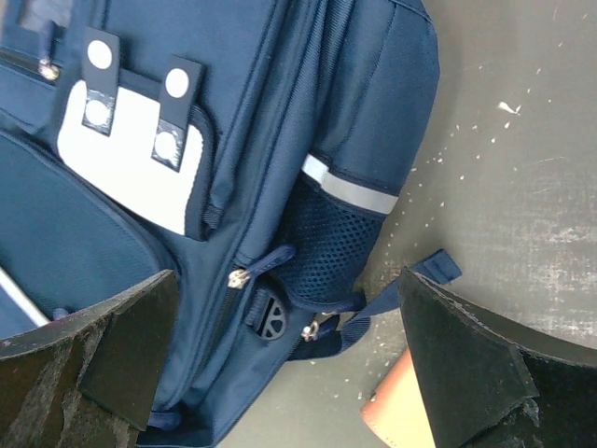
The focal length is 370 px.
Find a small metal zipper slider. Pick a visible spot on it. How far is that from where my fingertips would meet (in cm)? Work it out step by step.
Where the fingertips would meet: at (289, 276), depth ≈ 14.9 cm
Small metal zipper slider: at (239, 277), depth ≈ 21.5 cm
Forward = object depth - fingertip depth = 21.5 - 14.9 = 6.6 cm
Right of the fingertips ≈ -3.1 cm
Down from the fingertips ≈ 1.0 cm
Total distance = √(forward² + right² + down²) = √(6.6² + (-3.1)² + 1.0²) = 7.4 cm
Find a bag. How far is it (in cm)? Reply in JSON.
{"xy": [229, 144], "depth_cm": 18.6}
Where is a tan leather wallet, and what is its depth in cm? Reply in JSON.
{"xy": [395, 414], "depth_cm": 23.5}
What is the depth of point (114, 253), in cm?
22.6
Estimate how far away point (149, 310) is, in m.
0.117
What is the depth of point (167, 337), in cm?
13.3
